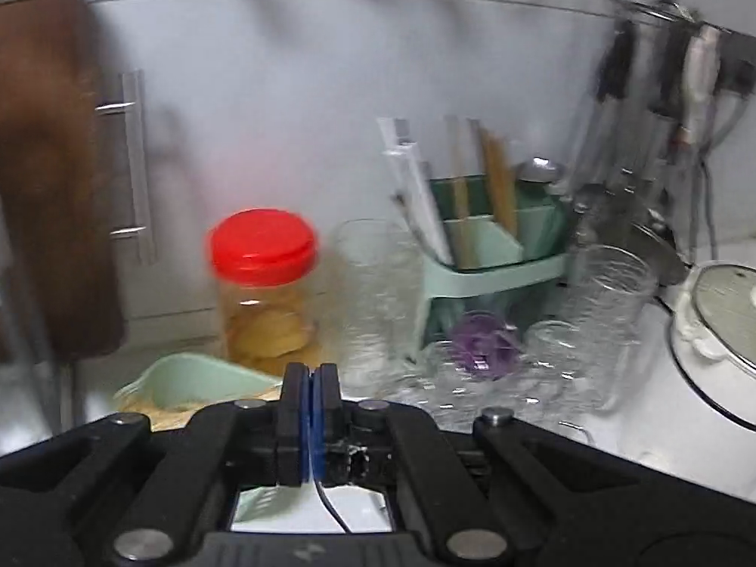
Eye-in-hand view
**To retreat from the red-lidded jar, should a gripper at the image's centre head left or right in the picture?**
right

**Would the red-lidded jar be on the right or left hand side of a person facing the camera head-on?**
right

